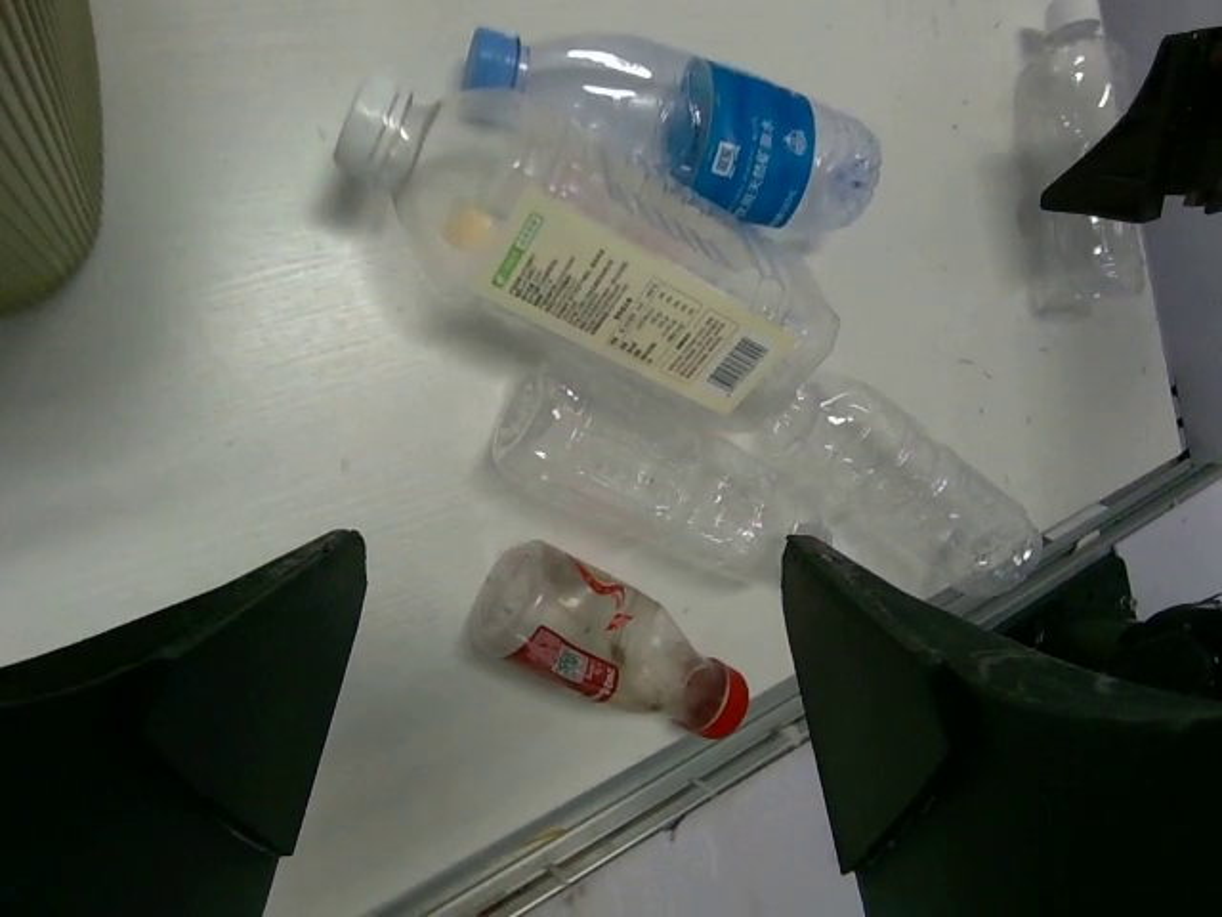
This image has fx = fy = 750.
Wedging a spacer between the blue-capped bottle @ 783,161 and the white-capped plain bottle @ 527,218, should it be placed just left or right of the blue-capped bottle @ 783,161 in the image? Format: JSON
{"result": "left"}
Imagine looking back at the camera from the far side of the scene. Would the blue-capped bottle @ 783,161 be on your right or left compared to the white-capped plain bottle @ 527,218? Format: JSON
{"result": "left"}
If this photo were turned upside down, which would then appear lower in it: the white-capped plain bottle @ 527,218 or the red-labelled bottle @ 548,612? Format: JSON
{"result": "the white-capped plain bottle"}
